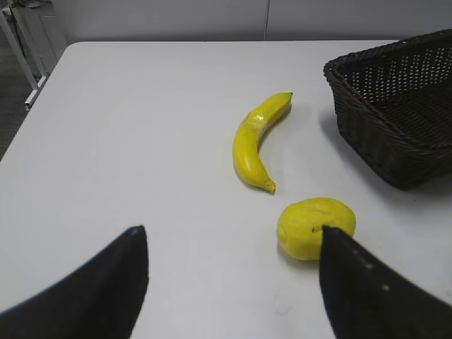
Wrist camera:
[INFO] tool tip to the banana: 14.3 inches
